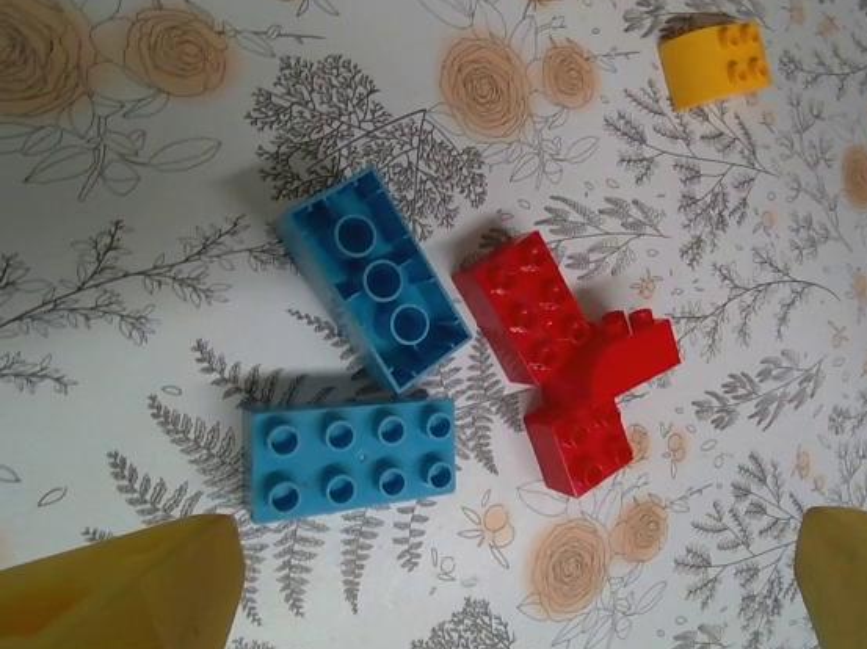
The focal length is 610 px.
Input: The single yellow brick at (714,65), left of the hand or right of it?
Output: That's right.
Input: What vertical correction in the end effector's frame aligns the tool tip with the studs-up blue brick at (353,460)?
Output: The gripper should go 4.9 centimetres down.
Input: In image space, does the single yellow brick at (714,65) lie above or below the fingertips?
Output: The single yellow brick at (714,65) appears above the fingertips in the picture.
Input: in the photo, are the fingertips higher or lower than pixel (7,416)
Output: The fingertips are lower in the photo.
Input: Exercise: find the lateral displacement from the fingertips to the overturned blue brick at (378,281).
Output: Probably 4.3 centimetres to the left.
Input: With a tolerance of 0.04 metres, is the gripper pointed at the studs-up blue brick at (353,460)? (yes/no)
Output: no
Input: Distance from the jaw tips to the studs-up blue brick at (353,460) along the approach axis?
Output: 7.8 centimetres forward.
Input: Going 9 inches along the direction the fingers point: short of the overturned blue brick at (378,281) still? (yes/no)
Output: no
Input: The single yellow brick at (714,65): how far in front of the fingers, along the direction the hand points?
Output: About 23.0 centimetres along the axis.
